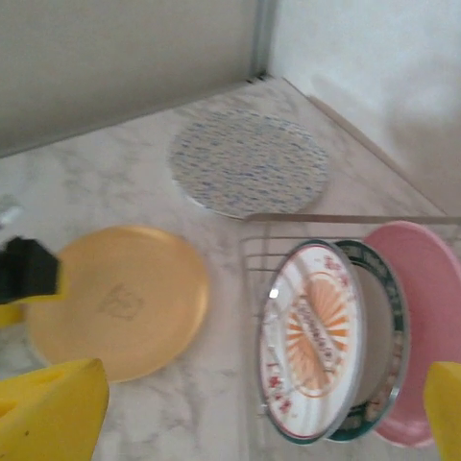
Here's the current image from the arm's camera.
Operator: In this wrist camera shot, should the pink plate @ (442, 317) be moved to the right or to the left to line up with the gripper?
Robot: left
Operator: Is the sunburst plate @ (312, 336) on the right-hand or left-hand side of the pink plate @ (442, 317) in this picture?
Robot: left
Operator: Would the fingertips move past the sunburst plate @ (312, 336) with the gripper advancing 4 inches?
Robot: No
